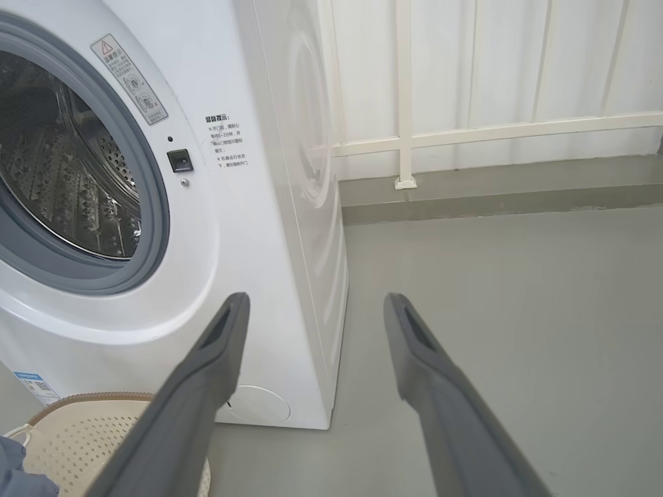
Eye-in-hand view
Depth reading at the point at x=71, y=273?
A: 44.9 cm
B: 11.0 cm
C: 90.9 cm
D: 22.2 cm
A

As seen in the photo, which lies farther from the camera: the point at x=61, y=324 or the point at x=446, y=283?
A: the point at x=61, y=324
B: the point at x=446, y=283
B

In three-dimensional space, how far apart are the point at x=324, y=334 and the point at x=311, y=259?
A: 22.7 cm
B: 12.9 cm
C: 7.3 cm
B

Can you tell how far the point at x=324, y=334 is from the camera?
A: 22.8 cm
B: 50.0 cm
B

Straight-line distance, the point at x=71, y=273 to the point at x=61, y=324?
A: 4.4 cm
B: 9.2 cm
B

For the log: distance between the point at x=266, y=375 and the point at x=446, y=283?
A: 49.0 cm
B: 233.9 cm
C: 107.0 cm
A

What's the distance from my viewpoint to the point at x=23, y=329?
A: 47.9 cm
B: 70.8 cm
A

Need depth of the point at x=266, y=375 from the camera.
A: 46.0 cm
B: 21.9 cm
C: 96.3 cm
A

